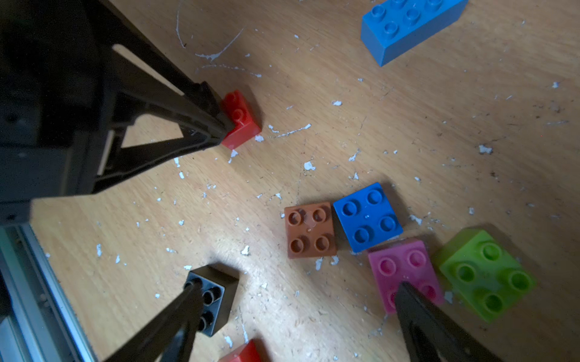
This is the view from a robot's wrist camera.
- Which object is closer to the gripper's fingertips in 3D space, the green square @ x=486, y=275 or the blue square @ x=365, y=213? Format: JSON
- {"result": "blue square"}
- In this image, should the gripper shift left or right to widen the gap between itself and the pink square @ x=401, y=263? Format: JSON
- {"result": "left"}
